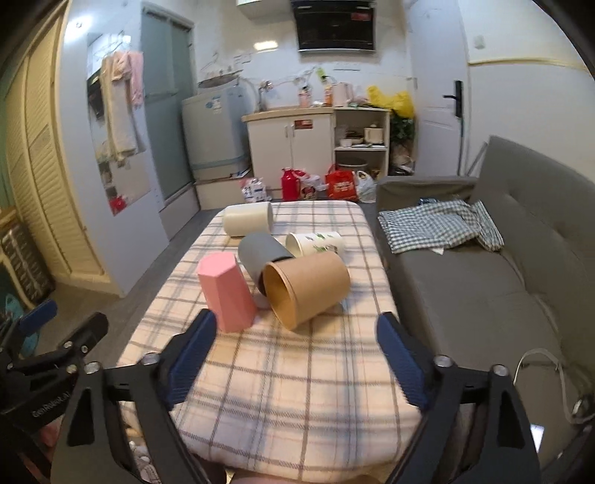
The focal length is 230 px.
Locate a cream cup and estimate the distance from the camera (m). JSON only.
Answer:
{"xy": [247, 220], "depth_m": 0.465}

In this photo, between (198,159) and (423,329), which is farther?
(198,159)

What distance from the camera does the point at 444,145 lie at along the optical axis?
128.8 cm

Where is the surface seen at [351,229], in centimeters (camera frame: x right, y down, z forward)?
(11.7, -4.6, 49.3)

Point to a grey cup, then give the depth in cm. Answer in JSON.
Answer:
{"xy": [262, 253], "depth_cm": 32.6}

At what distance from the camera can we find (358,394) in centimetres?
20.5

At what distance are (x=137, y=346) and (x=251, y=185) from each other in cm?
172.9

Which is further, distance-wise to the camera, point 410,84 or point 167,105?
point 410,84

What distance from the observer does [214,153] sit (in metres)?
1.75

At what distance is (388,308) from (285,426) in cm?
21.1

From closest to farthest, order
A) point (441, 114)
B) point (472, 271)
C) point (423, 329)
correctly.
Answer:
point (423, 329), point (472, 271), point (441, 114)

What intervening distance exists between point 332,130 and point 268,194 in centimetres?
80.5

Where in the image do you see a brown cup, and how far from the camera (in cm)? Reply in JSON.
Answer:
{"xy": [307, 289], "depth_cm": 25.6}

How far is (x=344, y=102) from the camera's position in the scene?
164.4cm

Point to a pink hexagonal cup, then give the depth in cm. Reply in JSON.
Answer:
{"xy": [225, 289], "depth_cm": 25.6}

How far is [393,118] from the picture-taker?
5.405 feet

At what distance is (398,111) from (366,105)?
0.957 feet

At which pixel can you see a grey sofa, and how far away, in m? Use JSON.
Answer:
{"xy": [483, 283], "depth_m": 0.558}

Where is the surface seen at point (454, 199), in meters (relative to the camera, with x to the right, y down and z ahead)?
(0.775, -0.250, 0.921)

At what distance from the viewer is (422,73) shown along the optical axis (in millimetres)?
1296

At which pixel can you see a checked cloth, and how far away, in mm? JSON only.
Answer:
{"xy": [443, 227], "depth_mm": 767}

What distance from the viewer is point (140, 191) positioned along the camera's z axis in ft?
4.04

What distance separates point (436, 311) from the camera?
1.699 feet
